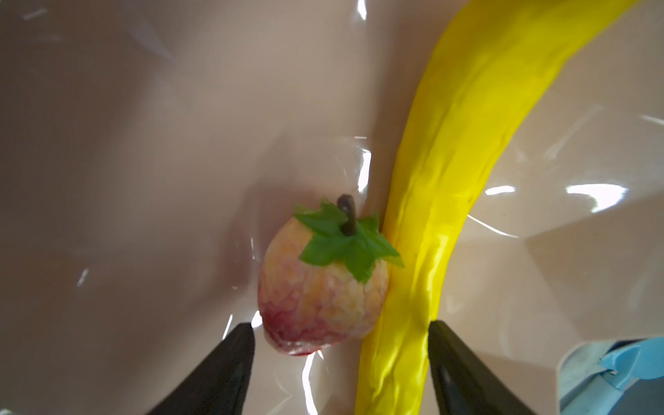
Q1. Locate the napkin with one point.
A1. I can't find the napkin in this picture.

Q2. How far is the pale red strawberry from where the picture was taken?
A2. 7.6 cm

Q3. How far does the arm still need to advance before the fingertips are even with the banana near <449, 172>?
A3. 1.3 cm

